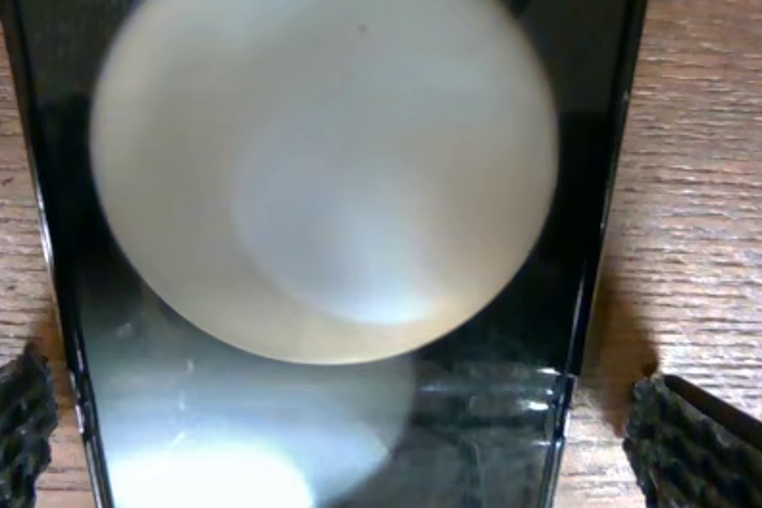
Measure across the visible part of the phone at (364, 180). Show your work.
Real span ~ 7.8 cm
Opposite edges: (35, 180), (612, 180)
Span in pixels = 612 - 35 = 577 px
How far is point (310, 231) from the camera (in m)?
0.085
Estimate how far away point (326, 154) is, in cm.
8.1
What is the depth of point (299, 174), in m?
0.082
